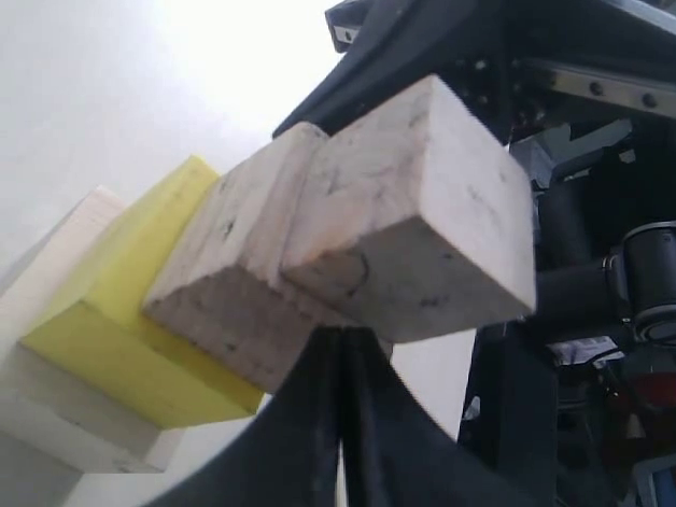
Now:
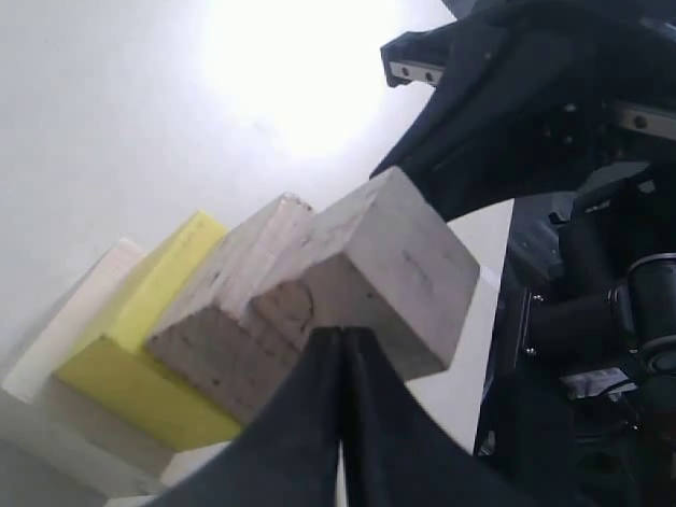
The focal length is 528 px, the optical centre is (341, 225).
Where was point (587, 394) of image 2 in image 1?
[573, 361]
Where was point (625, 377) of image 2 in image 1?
[614, 345]
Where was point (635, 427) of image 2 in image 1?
[616, 394]
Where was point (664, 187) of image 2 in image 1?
[644, 157]
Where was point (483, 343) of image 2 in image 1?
hidden
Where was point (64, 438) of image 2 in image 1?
[33, 413]
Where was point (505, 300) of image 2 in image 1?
hidden
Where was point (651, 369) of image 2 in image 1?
[643, 339]
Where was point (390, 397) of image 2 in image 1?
on the gripper
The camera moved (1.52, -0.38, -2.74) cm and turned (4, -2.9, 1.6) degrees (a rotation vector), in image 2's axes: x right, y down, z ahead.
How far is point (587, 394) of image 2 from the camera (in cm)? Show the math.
Same point in image 1: (573, 361)
Lens distortion: small
Without the rotation = (573, 361) rotated by (-4, 2.9, -1.6) degrees = (615, 398)
Parallax in x = 615 − 587 = 28 px
Pixels from centre = 615 − 341 = 274 px
Depth = (focal length × move right − pixels from centre × move ahead) / parallax = (528 × 1.52 − 274 × (-2.74)) / 28 = (802.56 − (-750.76)) / 28 = 1553.32 / 28 = 55.5 cm
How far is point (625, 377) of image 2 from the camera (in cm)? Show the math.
Same point in image 1: (614, 345)
Lens distortion: small
Without the rotation = (614, 345) rotated by (-4, 2.9, -1.6) degrees = (658, 380)
Parallax in x = 658 − 625 = 33 px
Pixels from centre = 658 − 341 = 317 px
Depth = (focal length × move right − pixels from centre × move ahead) / parallax = (528 × 1.52 − 317 × (-2.74)) / 33 = (802.56 − (-868.58)) / 33 = 1671.14 / 33 = 50.6 cm
